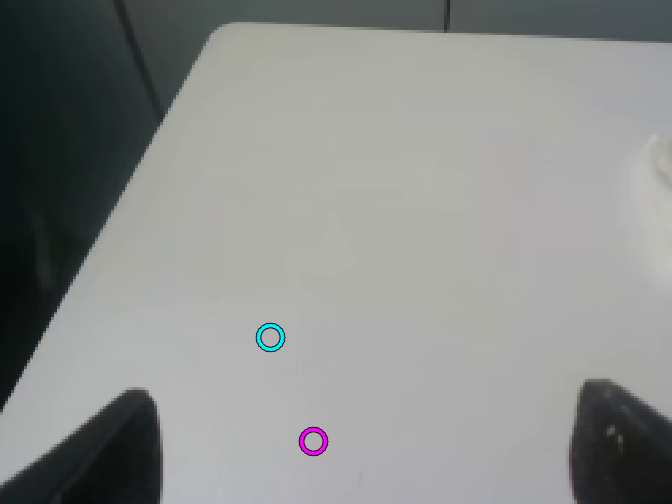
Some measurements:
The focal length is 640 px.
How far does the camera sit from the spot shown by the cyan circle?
38.8 cm.

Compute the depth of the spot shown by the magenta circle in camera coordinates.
34.2 cm.

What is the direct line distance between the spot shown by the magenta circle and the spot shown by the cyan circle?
7.3 cm.

